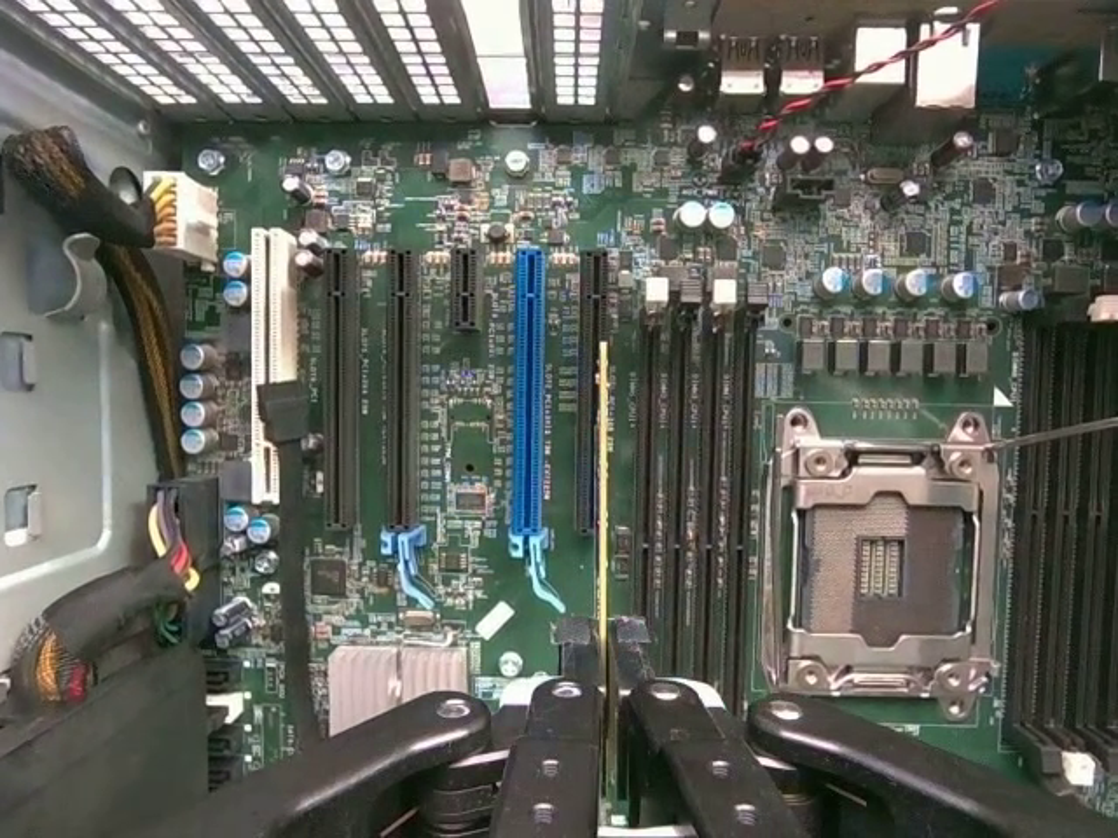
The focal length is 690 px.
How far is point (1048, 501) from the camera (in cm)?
22.3
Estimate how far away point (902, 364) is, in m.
0.22
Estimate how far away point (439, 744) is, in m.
0.09
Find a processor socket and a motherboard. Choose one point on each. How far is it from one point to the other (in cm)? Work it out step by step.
Processor socket: at (879, 563), depth ≈ 22.5 cm
Motherboard: at (797, 336), depth ≈ 22.3 cm
Gap across the image ≈ 7.9 cm
Depth gap = 22.5 - 22.3 = 0.2 cm
Total distance = √(gap across the image² + depth gap²) = √(7.9² + 0.2²) = 7.9 cm
